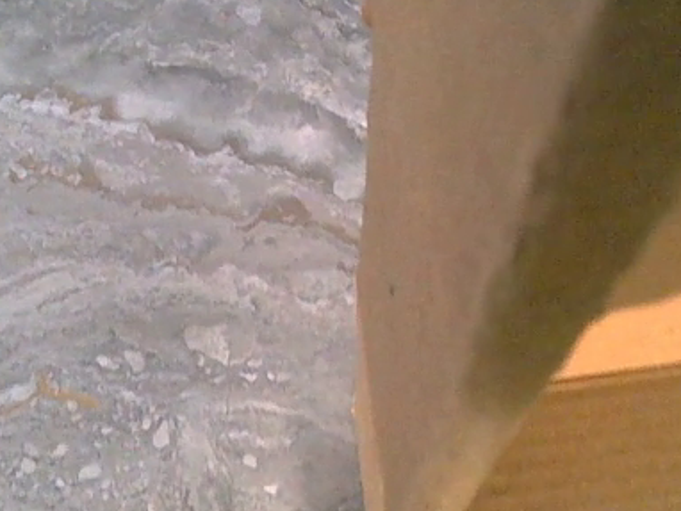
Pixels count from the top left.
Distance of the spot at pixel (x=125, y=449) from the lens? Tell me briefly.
Looks like 13.4 centimeters.

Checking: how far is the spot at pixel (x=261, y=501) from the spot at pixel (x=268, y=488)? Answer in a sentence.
My estimate is 0.3 centimeters.

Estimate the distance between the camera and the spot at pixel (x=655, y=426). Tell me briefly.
13.0 centimeters, roughly.

